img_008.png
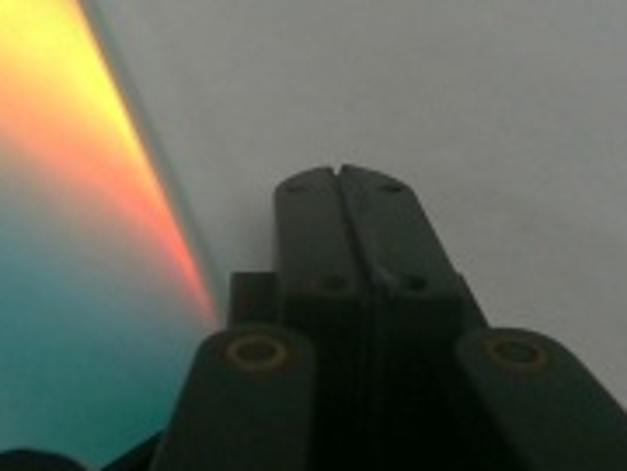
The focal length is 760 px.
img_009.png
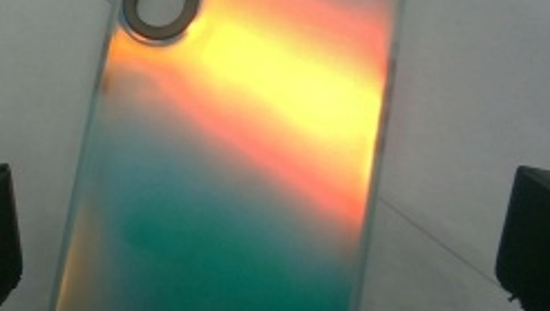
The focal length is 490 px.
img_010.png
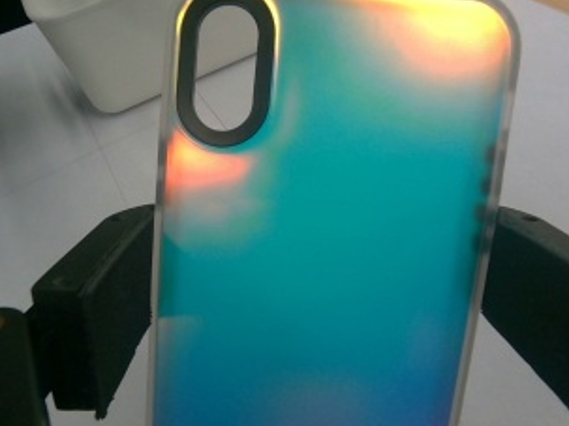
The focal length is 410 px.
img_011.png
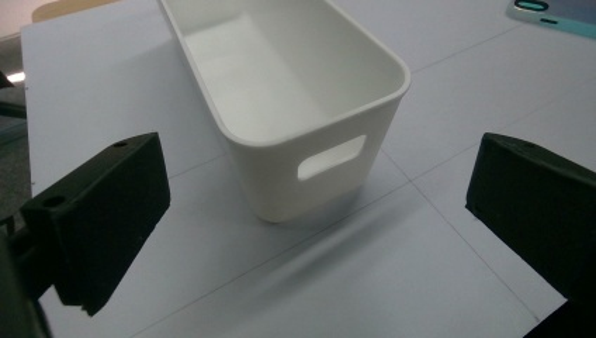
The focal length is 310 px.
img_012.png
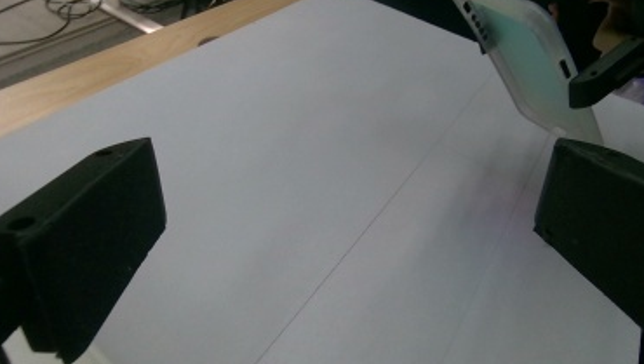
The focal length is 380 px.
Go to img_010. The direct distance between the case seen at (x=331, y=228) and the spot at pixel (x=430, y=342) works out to 31 millimeters.
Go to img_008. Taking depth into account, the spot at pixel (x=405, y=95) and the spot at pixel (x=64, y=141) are 52 millimeters apart.
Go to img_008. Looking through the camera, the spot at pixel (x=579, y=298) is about 113 millimeters away.
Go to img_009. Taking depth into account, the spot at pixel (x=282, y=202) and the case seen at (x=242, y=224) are 12 millimeters apart.
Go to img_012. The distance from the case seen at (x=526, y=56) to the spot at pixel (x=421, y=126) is 173 millimeters.
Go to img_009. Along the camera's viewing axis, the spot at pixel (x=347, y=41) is 130 millimeters out.
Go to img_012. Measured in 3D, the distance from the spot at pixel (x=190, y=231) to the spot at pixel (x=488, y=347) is 225 millimeters.
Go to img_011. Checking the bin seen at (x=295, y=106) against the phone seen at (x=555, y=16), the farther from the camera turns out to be the phone.
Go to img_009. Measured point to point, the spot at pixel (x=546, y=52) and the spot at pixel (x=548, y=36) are 4 millimeters apart.
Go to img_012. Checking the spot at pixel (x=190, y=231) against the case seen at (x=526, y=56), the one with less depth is the case seen at (x=526, y=56).
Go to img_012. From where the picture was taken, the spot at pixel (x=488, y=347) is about 249 millimeters away.
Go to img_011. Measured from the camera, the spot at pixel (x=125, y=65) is 309 millimeters away.
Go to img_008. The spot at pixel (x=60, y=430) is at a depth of 90 millimeters.
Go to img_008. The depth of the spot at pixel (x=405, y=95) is 117 millimeters.
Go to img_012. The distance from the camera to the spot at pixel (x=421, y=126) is 399 millimeters.
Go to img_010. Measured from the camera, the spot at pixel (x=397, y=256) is 77 millimeters away.
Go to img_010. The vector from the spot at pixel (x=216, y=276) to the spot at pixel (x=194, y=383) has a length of 24 millimeters.
